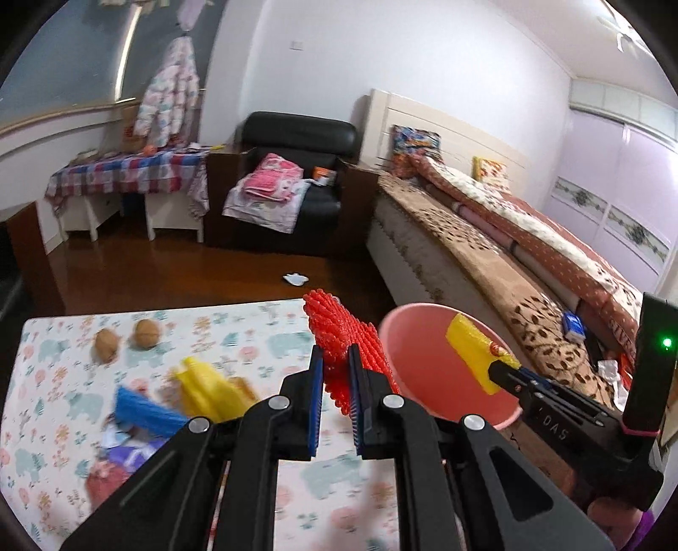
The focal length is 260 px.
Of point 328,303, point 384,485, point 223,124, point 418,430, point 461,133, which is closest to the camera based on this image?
point 418,430

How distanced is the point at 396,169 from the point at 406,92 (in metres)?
0.76

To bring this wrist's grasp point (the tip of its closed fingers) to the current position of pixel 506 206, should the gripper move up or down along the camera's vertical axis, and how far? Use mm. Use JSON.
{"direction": "up", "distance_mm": 358}

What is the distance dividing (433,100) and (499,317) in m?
1.96

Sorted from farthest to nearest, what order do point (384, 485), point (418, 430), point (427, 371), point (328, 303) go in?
point (427, 371) → point (384, 485) → point (328, 303) → point (418, 430)

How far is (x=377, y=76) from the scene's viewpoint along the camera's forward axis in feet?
4.89

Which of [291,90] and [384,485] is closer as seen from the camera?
[384,485]

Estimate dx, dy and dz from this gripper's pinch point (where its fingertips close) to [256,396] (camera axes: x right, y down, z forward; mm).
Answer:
(-82, 76, 112)

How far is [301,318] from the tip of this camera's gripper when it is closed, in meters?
0.23

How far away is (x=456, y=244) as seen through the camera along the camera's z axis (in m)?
0.75

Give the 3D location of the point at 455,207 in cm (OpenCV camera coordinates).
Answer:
(55.6, -37.4, 109.4)

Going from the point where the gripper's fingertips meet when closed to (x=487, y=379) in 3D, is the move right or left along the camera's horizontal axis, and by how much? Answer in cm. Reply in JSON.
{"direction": "right", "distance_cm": 12.8}

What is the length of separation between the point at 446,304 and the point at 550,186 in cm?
280.0

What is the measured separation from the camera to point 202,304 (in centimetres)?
103.3

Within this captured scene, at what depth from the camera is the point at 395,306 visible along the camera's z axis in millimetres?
1252

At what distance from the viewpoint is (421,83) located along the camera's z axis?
1.52 m

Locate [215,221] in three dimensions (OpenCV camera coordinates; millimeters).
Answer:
(-663, -362, 1284)

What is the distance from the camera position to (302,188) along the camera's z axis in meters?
1.32

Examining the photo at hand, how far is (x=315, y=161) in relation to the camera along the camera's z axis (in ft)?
5.15

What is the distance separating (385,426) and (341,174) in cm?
145.1

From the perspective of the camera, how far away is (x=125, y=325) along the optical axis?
0.842ft

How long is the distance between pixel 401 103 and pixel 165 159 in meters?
1.61

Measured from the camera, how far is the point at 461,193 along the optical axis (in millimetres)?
1064

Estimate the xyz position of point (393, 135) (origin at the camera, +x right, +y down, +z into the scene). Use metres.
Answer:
(0.412, -1.099, 1.631)

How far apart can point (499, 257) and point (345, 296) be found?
0.73 m

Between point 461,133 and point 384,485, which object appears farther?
point 461,133

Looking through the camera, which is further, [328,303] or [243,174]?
[243,174]
